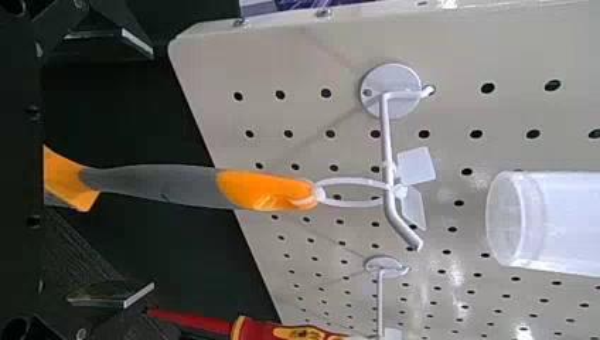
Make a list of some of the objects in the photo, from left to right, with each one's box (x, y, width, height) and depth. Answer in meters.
orange and gray tool: [44, 146, 273, 65], 0.160 m
white pegboard: [170, 0, 430, 340], 0.193 m
white pegboard hook: [359, 64, 77, 187], 0.170 m
white pegboard hook: [364, 255, 46, 85], 0.281 m

